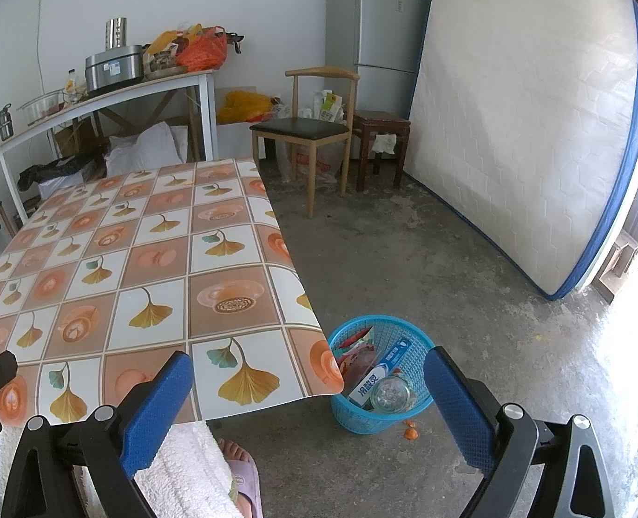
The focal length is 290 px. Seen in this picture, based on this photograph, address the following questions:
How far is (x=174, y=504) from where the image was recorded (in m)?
0.143

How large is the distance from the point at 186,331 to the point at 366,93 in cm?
199.6

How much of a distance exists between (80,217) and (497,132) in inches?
65.40

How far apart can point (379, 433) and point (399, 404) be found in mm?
207

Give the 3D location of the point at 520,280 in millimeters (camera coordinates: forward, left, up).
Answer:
(1102, -948, -86)

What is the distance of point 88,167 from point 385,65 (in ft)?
6.424

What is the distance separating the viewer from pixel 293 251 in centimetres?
115.8

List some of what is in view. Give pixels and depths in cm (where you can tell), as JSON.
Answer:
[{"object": "blue plastic mesh basket", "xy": [407, 339]}, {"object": "ginkgo-patterned table", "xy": [132, 265], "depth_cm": 33.1}]

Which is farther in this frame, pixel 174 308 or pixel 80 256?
pixel 80 256

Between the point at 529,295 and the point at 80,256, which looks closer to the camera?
the point at 80,256

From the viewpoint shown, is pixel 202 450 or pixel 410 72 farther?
pixel 410 72

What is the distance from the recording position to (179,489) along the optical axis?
0.527 ft

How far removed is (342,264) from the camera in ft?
3.654

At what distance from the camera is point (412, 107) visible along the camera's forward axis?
1735 millimetres

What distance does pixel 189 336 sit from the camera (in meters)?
0.250

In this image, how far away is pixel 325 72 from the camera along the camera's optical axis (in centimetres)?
126.3

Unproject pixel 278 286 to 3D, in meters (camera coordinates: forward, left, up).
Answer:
(0.321, 0.046, -0.031)

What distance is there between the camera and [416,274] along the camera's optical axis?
1093 mm
